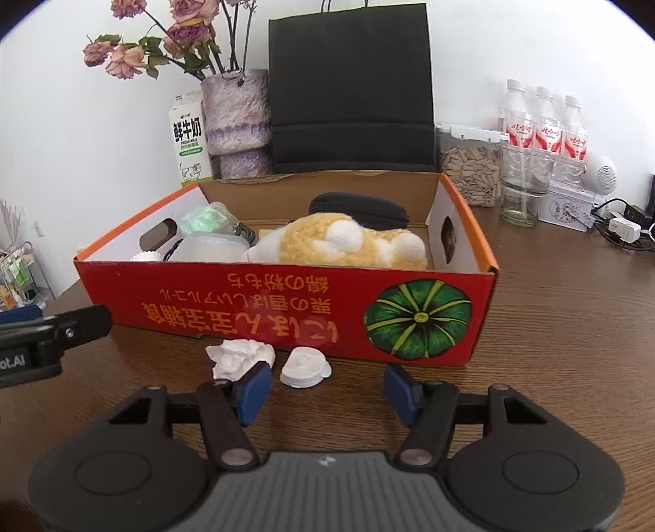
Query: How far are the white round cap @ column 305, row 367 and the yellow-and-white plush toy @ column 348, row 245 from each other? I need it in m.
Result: 0.074 metres
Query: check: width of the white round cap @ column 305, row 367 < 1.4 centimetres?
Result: no
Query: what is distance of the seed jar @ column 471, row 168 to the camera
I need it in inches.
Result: 15.2 inches
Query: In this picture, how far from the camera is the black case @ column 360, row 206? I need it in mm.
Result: 192 millimetres
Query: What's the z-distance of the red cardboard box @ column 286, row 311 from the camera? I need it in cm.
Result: 17.1 centimetres
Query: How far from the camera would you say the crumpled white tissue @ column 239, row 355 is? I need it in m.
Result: 0.169 metres
